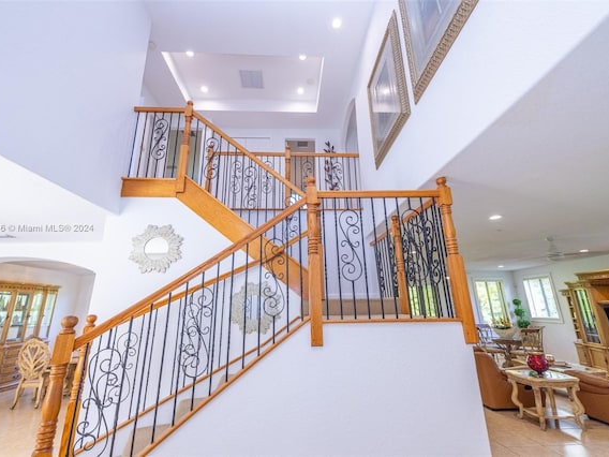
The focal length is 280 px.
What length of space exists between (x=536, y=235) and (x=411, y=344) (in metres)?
3.78

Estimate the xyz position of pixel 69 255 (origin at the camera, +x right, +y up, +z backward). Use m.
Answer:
(-2.93, -0.34, -3.40)

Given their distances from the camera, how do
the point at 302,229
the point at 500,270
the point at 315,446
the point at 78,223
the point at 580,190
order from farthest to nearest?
the point at 500,270 > the point at 302,229 > the point at 78,223 > the point at 580,190 > the point at 315,446

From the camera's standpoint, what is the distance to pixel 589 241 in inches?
199

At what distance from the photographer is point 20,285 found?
253 inches

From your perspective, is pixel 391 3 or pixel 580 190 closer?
pixel 580 190

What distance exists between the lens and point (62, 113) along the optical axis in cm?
236

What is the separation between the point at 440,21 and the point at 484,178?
4.41ft

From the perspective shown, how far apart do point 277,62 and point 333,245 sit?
12.6 ft

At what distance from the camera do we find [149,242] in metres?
3.31

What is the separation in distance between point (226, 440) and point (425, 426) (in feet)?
4.60

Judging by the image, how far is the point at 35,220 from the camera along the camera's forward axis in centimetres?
317

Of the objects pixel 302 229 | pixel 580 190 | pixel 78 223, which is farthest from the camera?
pixel 302 229

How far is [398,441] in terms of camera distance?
1.97m

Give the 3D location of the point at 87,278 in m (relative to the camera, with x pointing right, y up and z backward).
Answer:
(-6.56, -1.50, -8.26)

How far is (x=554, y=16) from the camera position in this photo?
4.43 feet

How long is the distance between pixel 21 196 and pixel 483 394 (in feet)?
20.5

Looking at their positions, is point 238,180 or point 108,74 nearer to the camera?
point 108,74

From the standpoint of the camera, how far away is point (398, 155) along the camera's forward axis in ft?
10.8

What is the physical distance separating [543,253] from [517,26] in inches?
251

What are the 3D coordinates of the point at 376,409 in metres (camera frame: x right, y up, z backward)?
(0.52, -1.30, -2.02)

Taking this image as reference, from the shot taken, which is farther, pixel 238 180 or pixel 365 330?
pixel 238 180

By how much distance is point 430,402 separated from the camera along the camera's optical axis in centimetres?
204
